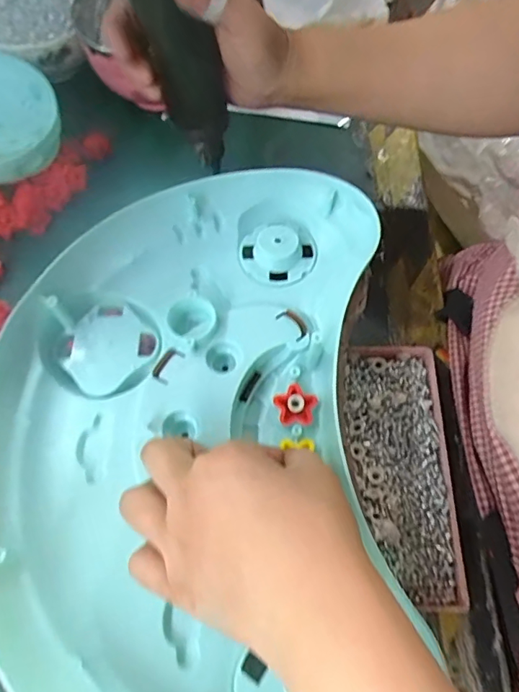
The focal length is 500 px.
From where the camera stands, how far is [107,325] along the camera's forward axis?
1.053 feet

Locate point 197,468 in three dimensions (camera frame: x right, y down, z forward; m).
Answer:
(-0.027, 0.054, 0.217)

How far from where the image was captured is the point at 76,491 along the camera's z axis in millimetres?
272

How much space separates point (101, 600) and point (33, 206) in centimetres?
30.7

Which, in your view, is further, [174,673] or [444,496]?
[444,496]

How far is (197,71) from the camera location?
38.3 centimetres

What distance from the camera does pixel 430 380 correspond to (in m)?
0.335

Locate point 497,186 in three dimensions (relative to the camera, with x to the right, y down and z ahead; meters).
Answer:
(0.440, -0.295, 0.916)

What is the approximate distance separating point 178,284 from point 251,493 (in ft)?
0.589

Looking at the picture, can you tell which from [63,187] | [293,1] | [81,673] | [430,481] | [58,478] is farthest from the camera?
[293,1]

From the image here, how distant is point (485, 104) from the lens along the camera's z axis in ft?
1.148

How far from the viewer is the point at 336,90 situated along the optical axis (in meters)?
0.335

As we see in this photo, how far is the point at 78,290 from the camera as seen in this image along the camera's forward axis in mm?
318

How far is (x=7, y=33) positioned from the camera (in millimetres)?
450

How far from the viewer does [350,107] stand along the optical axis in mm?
345

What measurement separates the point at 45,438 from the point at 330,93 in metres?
0.286

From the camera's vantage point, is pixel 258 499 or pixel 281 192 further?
pixel 281 192

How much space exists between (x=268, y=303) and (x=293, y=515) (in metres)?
0.163

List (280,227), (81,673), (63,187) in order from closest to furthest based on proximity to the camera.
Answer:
(81,673), (280,227), (63,187)

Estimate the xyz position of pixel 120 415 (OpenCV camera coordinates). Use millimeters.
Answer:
(-83, 41, 295)

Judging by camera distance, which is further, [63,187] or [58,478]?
[63,187]

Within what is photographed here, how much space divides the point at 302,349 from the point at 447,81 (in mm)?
212

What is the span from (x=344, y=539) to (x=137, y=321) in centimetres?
19.7
